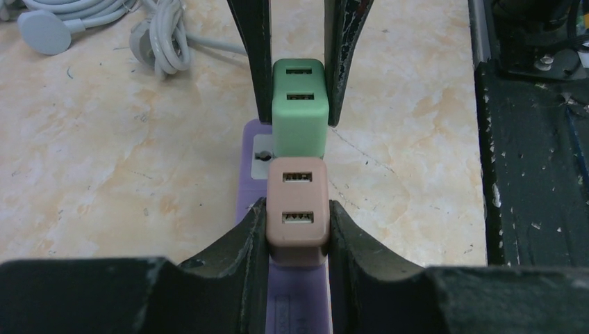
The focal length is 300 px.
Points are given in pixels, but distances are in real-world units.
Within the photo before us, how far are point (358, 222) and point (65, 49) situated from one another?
321 mm

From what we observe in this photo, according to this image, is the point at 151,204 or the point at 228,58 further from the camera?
the point at 228,58

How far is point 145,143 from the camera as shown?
0.231 metres

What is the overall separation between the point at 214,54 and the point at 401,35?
0.189 m

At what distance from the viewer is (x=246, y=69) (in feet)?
0.904

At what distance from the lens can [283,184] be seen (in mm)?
124

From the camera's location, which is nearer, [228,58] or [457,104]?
[457,104]

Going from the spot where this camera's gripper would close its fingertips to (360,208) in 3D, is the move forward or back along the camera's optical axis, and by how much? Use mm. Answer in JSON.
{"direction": "forward", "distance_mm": 53}

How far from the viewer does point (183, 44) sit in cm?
25.4

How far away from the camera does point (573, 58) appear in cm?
26.8

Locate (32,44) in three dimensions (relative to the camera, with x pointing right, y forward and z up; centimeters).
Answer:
(-24.5, 27.3, 11.2)

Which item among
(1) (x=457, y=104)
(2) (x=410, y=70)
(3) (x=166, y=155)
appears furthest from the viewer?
(2) (x=410, y=70)

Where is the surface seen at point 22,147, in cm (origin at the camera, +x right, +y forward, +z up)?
(-21.4, 22.9, 1.5)

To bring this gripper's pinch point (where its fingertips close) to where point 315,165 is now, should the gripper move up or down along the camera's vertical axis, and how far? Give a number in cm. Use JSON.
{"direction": "up", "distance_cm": 2.0}

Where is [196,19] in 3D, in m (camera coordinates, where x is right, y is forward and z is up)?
(-0.110, 0.319, 0.157)

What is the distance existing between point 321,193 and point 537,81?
0.259m

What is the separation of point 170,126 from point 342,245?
0.648 feet

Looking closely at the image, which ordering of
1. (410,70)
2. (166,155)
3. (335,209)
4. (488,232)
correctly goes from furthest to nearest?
1. (410,70)
2. (166,155)
3. (488,232)
4. (335,209)

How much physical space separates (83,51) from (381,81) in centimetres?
28.8

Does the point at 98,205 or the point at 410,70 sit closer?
the point at 98,205

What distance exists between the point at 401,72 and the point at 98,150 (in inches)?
10.36

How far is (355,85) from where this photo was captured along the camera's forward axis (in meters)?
0.265

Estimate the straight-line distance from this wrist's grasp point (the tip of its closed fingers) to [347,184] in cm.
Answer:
7.1

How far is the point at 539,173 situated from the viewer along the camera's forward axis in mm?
213

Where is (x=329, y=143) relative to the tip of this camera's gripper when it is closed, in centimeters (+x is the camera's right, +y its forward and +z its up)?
(2.3, 8.2, 3.7)

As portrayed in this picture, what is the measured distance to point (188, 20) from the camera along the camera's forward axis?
0.318 meters

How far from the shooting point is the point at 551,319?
0.099 ft
